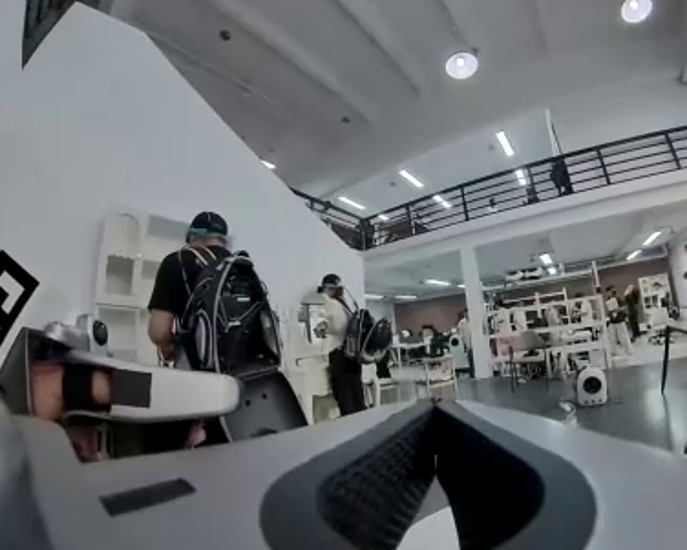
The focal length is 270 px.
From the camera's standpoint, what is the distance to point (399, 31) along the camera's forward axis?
425.0 centimetres

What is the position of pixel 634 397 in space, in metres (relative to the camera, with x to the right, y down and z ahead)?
(2.823, 1.330, 1.627)

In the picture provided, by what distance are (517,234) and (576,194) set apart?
119.3cm

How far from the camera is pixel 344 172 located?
7807 millimetres

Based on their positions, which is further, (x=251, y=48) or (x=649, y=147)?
(x=251, y=48)

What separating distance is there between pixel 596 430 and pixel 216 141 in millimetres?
4322

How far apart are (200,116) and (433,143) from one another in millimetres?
4988

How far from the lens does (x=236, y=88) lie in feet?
19.261

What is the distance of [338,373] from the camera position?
2519 millimetres

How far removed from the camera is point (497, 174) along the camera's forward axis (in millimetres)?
4474

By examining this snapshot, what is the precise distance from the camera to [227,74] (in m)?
5.460

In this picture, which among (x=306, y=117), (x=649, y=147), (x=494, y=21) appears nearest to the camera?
(x=649, y=147)

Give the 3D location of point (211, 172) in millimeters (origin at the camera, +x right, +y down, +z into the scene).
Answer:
(-1262, -918, 2530)

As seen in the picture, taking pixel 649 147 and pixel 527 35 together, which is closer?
pixel 649 147

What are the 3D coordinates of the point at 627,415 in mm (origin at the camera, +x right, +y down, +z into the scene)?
(2320, 1292, 1384)

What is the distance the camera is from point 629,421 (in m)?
1.298

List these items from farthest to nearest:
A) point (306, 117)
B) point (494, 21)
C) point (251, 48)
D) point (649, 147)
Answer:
1. point (306, 117)
2. point (251, 48)
3. point (494, 21)
4. point (649, 147)

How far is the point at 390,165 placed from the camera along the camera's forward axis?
6760 mm

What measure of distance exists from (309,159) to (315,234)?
570.1 cm

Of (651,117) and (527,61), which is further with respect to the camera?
(527,61)

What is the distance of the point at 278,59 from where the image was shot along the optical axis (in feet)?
16.865

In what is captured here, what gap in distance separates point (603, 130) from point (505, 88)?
223.8cm

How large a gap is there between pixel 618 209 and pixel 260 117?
803.2 cm
